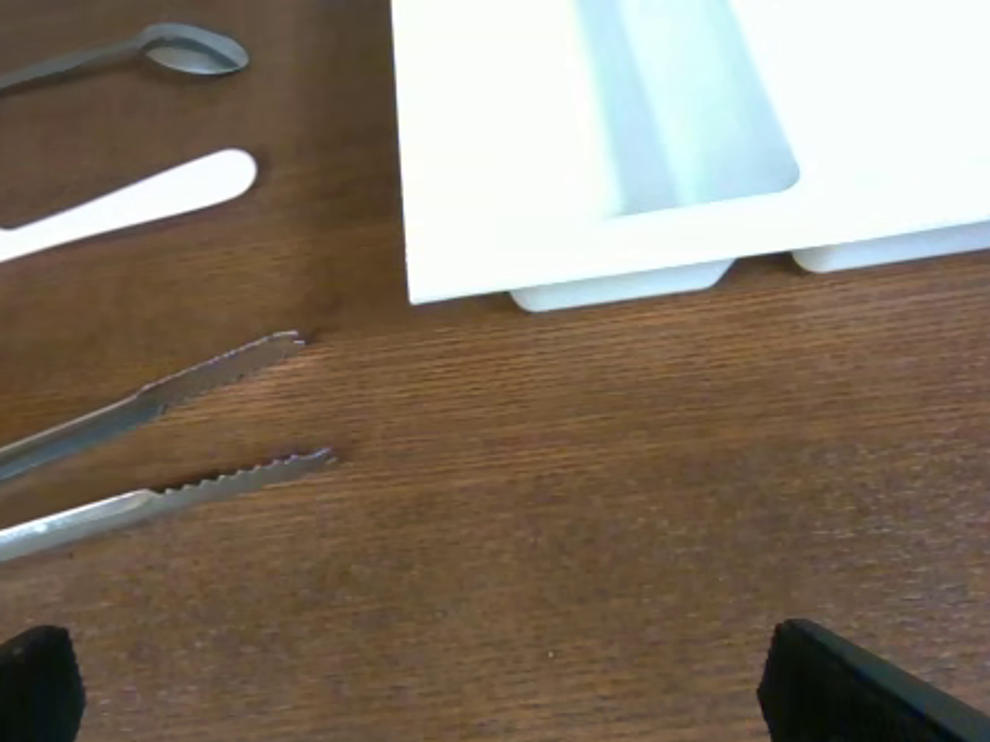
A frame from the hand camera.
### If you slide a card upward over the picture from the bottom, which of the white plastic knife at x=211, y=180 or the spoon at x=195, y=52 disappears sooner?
the white plastic knife

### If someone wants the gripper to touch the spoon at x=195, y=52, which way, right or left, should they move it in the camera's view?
left

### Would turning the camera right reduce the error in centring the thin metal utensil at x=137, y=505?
no

